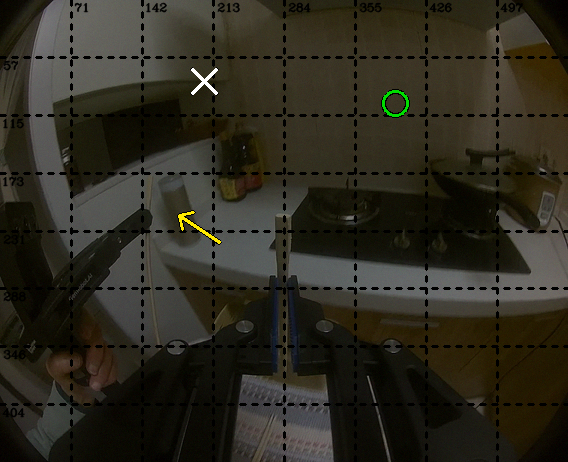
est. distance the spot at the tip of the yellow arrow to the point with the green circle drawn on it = 0.809 m.
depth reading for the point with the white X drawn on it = 0.680 m.
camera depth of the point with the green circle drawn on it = 0.624 m.
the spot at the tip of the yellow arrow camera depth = 0.523 m.
